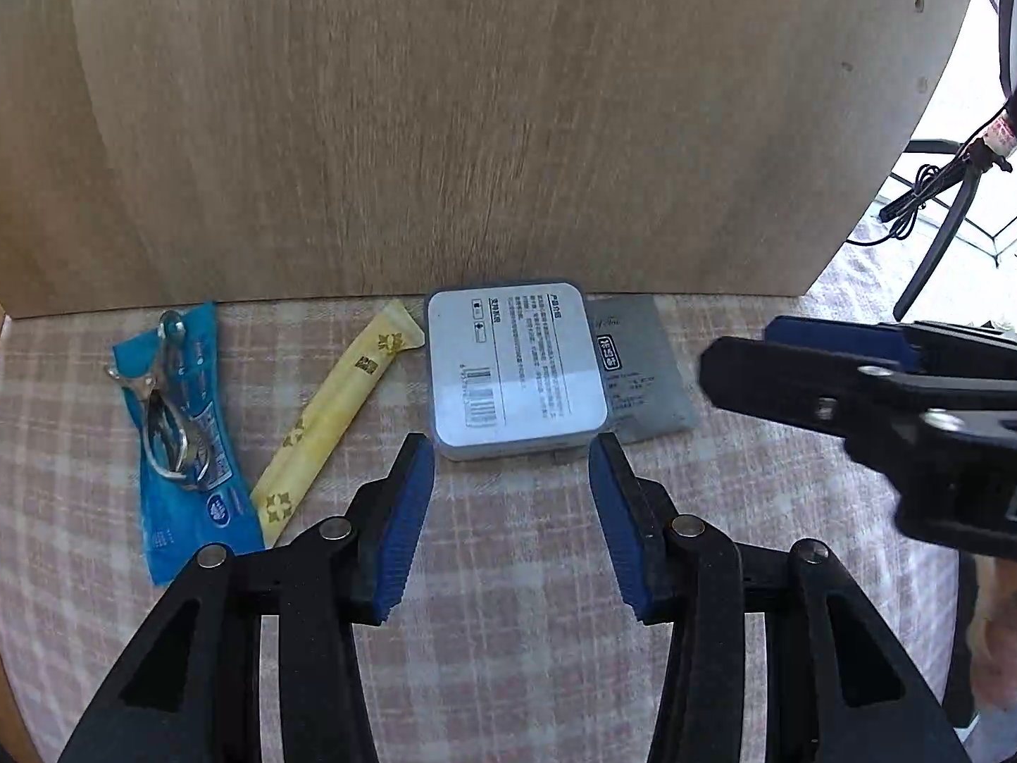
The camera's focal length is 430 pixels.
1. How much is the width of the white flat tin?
around 6.4 centimetres
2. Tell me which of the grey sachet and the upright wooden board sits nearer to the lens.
the upright wooden board
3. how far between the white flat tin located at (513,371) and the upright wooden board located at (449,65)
around 10.5 centimetres
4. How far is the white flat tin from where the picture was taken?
around 15.4 centimetres
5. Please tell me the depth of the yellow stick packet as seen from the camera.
around 15.3 centimetres
